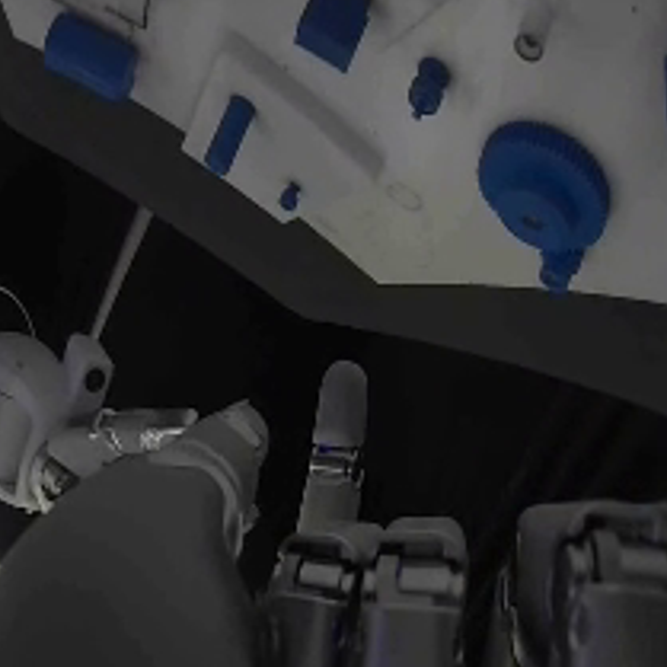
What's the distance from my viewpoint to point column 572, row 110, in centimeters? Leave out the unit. 14
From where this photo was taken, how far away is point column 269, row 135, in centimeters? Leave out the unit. 26
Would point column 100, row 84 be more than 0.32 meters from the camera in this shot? Nope
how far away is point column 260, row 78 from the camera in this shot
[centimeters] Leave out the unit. 22
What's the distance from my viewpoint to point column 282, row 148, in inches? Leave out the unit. 10
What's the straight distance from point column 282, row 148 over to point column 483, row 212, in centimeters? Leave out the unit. 12
